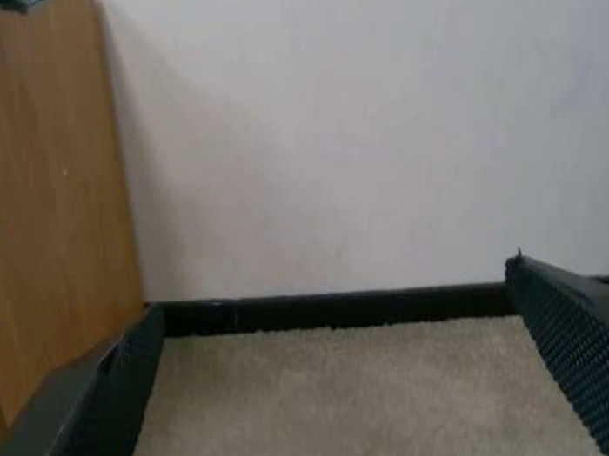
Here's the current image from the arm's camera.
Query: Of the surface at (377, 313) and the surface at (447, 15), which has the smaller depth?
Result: the surface at (447, 15)
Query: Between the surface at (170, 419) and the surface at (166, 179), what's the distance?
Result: about 27.4 cm
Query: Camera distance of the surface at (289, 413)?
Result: about 62.2 cm
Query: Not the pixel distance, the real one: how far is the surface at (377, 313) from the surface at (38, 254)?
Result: about 49.5 cm
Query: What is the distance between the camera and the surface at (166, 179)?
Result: about 66.6 cm
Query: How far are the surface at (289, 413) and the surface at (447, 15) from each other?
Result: about 48.0 cm
